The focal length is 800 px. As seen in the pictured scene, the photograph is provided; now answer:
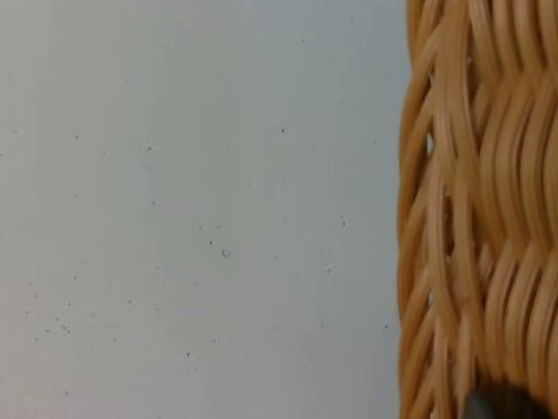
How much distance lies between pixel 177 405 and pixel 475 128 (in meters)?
0.16

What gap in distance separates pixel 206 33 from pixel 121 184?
55 mm

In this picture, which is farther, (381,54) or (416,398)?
(381,54)

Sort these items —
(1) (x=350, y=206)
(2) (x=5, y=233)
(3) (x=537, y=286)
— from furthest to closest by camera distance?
(1) (x=350, y=206)
(2) (x=5, y=233)
(3) (x=537, y=286)

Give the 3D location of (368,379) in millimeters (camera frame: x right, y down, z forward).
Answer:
(32, 60, 285)

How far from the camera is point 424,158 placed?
0.13 metres

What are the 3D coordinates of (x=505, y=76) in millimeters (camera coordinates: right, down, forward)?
(31, -18, 111)

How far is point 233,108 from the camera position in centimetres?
25.5

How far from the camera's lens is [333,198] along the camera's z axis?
0.27 metres

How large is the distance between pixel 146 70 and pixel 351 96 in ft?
0.24

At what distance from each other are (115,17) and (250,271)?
3.54 inches

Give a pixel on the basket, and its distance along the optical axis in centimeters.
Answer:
(527, 185), 10.6 centimeters

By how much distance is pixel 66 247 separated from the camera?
0.23 m

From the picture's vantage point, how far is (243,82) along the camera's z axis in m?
0.26

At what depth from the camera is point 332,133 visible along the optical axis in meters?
0.27

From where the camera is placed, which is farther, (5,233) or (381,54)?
(381,54)

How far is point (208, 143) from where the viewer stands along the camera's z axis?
0.25 meters

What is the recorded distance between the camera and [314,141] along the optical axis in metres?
0.27
